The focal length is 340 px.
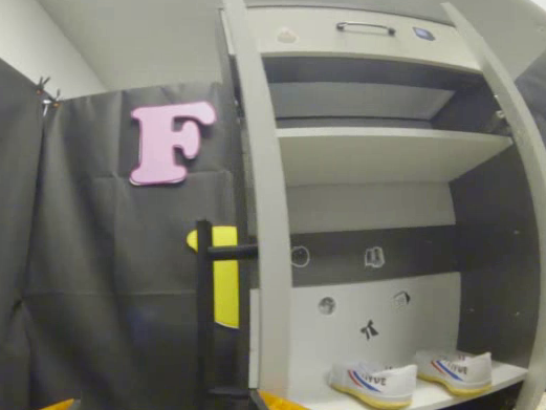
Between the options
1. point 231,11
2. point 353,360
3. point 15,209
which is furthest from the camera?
point 15,209

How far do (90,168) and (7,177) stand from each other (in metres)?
0.350

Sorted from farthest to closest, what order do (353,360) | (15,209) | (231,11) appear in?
1. (15,209)
2. (353,360)
3. (231,11)

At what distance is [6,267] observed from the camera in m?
0.870

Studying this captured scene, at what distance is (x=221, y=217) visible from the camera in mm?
1212

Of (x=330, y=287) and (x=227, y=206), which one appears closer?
(x=330, y=287)

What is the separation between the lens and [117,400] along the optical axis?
91.6 cm

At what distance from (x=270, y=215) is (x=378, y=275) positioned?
649 mm

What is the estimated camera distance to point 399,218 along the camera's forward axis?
0.790 m

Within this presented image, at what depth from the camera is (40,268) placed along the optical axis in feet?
3.285

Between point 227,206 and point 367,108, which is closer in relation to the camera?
point 367,108

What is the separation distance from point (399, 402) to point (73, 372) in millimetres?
1092

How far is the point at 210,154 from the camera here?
127.8 centimetres

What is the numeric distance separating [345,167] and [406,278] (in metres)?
0.329

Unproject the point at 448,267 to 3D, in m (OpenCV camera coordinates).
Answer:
(0.460, 0.158, 0.761)

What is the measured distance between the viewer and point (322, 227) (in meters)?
0.781

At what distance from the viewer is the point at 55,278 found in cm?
100.8

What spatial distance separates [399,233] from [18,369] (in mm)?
1300

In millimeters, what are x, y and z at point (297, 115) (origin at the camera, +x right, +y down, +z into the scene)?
(70, -247, 808)

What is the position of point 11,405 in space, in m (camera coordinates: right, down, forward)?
(-0.825, 0.787, 0.678)

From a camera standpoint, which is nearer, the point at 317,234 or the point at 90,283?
the point at 317,234

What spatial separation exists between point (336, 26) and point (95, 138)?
111.5 centimetres

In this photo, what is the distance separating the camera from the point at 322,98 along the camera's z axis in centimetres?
73.1
